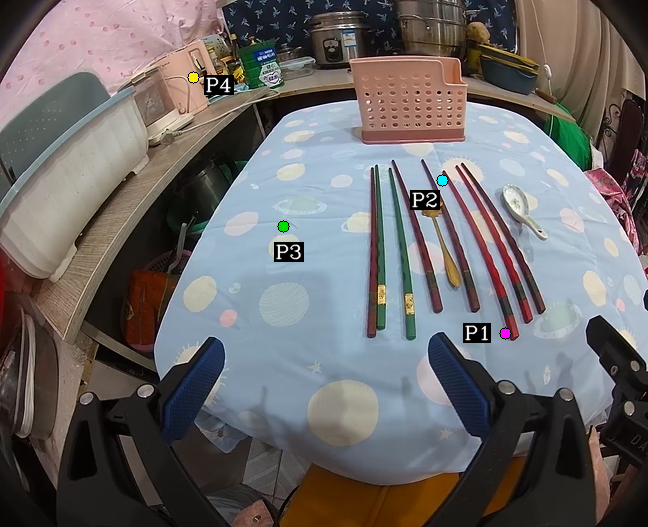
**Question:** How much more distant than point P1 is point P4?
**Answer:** 0.368 metres

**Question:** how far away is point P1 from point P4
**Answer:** 0.925 metres

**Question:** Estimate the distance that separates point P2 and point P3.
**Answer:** 0.216 metres

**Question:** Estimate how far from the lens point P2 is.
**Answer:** 0.293 metres

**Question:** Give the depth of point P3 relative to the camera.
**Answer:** 0.291 metres

